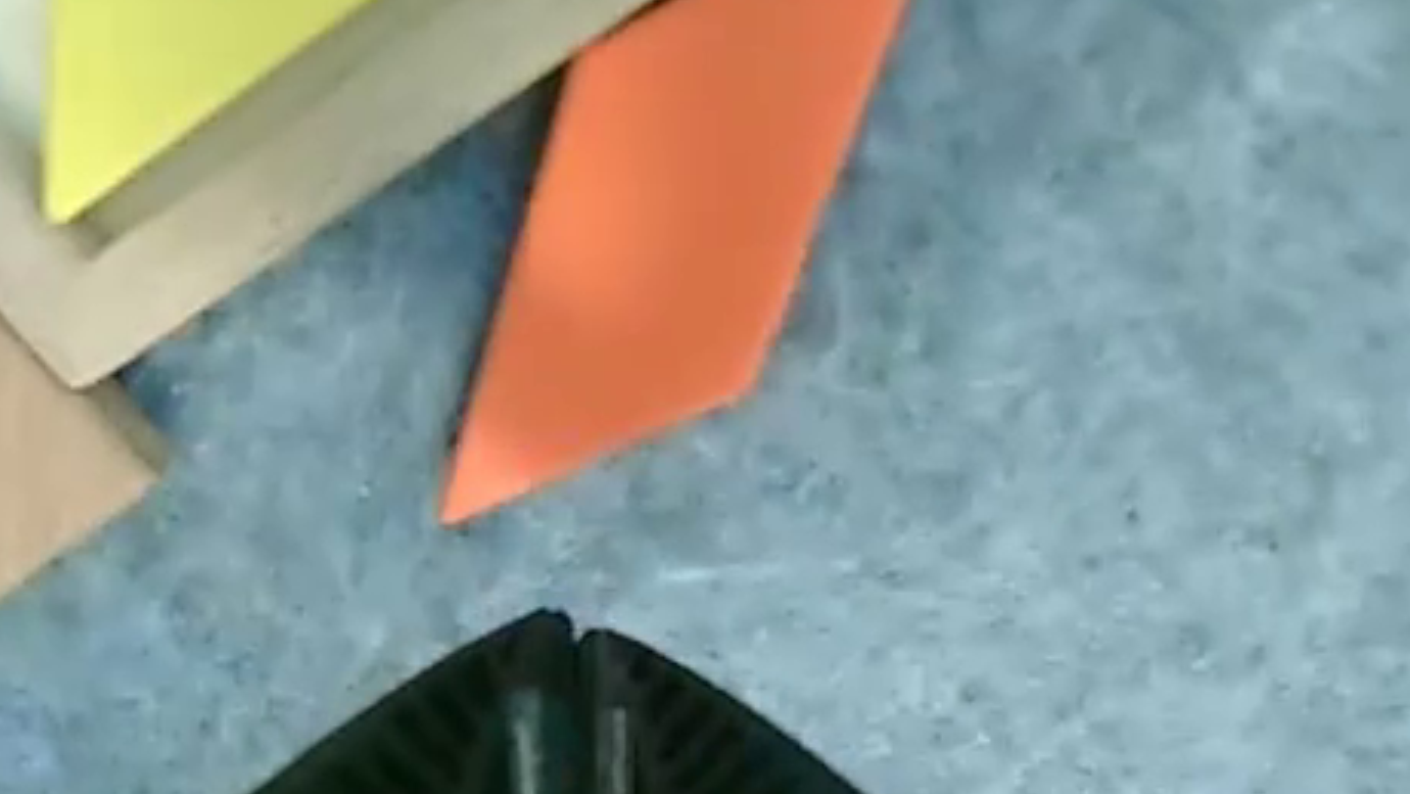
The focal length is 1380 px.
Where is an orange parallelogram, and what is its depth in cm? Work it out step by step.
Pixel: (691, 182)
Edge pixels: (547, 138), (810, 239)
Apparent size = √((810 - 547)² + (239 - 138)²) = 282 px
Real size ≈ 2.5 cm
Distance = focal length · real size / apparent size = 1380 · 2.5 / 282 = 12.2 cm
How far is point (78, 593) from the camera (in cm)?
14.9
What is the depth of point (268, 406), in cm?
14.1
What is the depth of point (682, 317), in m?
0.128
